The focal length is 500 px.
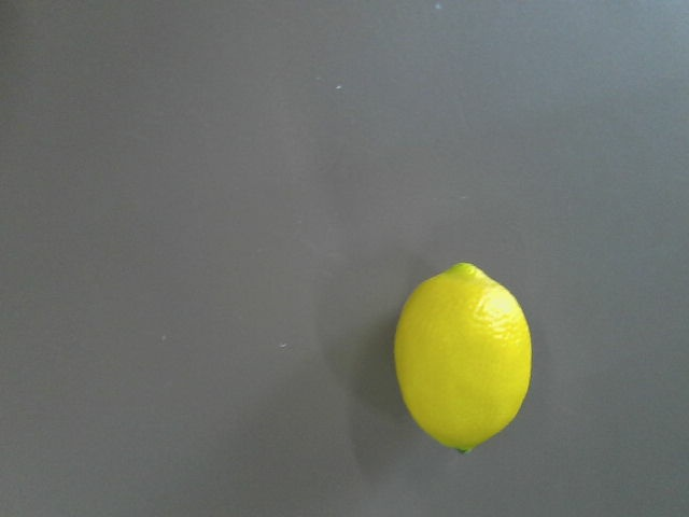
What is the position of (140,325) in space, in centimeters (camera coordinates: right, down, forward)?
(-9.8, 3.1, 24.0)

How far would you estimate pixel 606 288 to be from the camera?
0.31 meters

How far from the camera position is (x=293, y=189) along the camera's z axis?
0.26 meters

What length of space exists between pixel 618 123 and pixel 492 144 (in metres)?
0.09

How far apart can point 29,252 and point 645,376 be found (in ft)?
1.16

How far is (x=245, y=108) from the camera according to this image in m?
0.25

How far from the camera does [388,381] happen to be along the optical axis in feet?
0.89

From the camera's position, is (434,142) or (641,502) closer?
(434,142)

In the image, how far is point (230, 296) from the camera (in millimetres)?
250

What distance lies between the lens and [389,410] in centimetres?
27.3

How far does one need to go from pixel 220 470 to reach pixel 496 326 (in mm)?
154

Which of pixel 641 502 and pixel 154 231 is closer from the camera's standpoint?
pixel 154 231

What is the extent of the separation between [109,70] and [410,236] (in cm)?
16.9

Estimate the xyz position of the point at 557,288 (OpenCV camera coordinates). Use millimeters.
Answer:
(126, 16, 297)

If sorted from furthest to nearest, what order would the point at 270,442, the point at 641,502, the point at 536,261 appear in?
the point at 641,502, the point at 536,261, the point at 270,442

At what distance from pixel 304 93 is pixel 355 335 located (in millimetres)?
128

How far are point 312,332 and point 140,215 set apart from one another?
102 millimetres

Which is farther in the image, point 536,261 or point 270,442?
point 536,261

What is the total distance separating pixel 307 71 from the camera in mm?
255

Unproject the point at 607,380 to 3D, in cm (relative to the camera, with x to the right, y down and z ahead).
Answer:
(16.2, 7.3, 30.8)

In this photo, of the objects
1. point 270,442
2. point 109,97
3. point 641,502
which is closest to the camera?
point 109,97

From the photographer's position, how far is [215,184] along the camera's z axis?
246 mm

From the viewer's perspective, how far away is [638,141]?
30.8 centimetres
